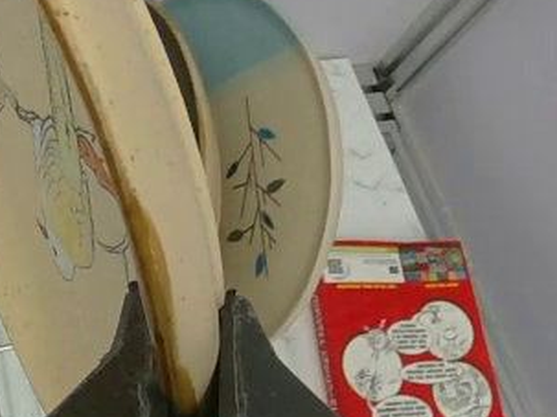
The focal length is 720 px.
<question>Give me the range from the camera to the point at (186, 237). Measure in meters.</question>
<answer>About 0.10 m.</answer>
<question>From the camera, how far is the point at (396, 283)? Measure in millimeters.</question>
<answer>About 544 mm.</answer>
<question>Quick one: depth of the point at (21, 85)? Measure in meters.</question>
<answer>About 0.17 m.</answer>
